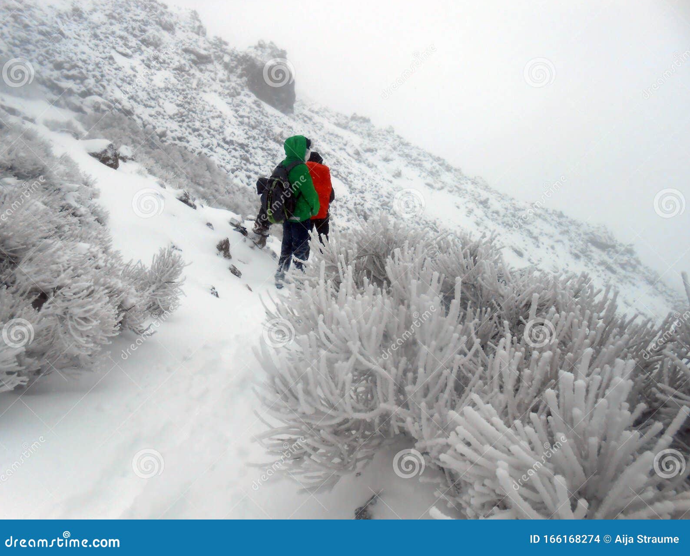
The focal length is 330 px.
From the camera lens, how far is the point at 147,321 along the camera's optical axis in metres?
3.15

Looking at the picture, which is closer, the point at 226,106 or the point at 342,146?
the point at 226,106

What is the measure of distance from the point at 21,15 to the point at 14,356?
75.5 ft

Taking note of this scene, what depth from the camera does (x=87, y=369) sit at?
2.27 metres

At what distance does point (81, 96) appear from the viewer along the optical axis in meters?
13.6

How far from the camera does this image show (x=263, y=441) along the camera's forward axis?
5.37ft

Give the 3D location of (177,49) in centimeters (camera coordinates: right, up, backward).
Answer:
(-1175, 1608, -2297)

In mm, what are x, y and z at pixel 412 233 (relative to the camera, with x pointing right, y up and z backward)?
(648, 434, -3163)

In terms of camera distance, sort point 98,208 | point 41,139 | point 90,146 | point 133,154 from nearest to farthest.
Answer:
point 98,208 → point 41,139 → point 90,146 → point 133,154

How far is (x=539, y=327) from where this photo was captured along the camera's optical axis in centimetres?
188

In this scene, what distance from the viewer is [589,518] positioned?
0.91m

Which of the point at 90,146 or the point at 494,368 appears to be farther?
the point at 90,146

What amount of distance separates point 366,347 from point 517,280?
151cm

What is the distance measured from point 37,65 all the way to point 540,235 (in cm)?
4099

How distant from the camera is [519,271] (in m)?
2.71

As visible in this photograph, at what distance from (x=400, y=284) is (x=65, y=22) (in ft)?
83.2

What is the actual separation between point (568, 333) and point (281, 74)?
100ft

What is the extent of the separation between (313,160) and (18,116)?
8.55 metres

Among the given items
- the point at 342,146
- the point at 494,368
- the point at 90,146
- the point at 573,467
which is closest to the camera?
the point at 573,467

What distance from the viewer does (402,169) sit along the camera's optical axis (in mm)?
31078

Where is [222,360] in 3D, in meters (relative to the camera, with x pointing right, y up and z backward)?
(-1.10, -0.75, -2.94)

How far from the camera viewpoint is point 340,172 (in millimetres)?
22901

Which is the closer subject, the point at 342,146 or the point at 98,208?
the point at 98,208
